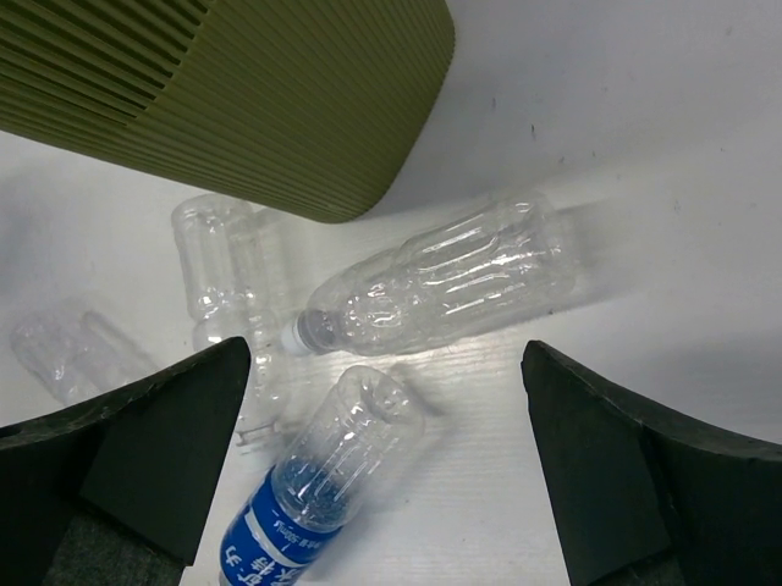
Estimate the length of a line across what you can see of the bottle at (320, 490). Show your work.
True span ≈ 6.3 cm
Edges: (277, 458), (352, 515)
Apparent span = √((352 - 277)² + (515 - 458)²) = 94 px
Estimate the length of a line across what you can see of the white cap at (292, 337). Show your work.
True span ≈ 2.7 cm
Edges: (287, 324), (301, 356)
Apparent span = √((301 - 287)² + (356 - 324)²) = 35 px
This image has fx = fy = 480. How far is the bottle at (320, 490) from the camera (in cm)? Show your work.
Depth = focal length × true span / apparent span = 480 × 6.3 / 94 = 32.2 cm
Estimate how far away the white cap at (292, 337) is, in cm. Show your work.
Depth = focal length × true span / apparent span = 480 × 2.7 / 35 = 37.0 cm
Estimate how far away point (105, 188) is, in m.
0.501
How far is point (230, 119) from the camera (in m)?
0.214
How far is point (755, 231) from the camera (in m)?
0.263
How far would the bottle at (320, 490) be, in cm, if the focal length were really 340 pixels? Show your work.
Depth = focal length × true span / apparent span = 340 × 6.3 / 94 = 22.8 cm
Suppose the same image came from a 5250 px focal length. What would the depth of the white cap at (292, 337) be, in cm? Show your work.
Depth = focal length × true span / apparent span = 5250 × 2.7 / 35 = 405.0 cm
